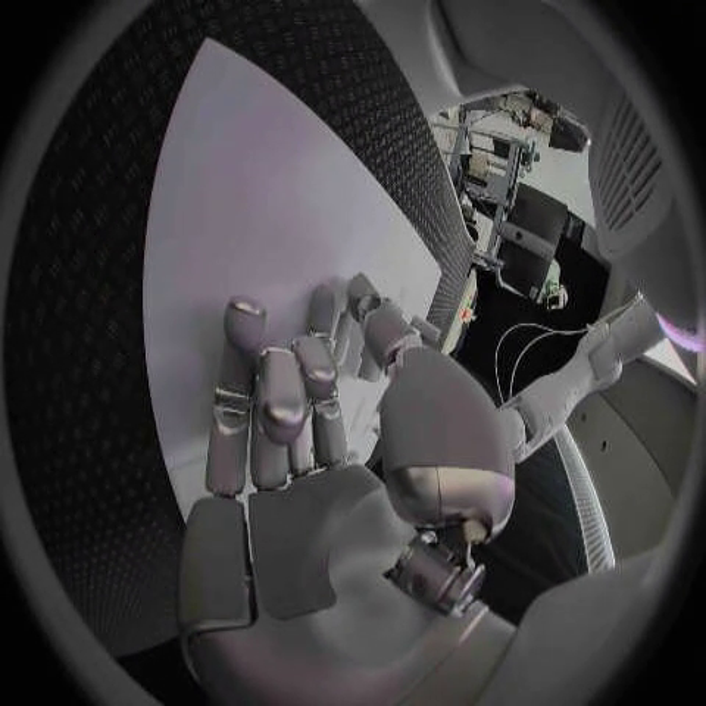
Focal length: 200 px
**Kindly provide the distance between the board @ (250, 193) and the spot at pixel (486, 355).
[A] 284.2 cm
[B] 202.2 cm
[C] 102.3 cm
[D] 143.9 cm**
[A] 284.2 cm

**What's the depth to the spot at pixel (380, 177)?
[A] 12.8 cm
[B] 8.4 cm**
[A] 12.8 cm

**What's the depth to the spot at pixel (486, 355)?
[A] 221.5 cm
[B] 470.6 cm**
[A] 221.5 cm

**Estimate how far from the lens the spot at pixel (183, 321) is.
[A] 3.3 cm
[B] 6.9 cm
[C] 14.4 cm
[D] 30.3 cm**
[B] 6.9 cm

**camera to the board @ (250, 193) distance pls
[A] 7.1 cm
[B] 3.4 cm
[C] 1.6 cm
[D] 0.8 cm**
[A] 7.1 cm

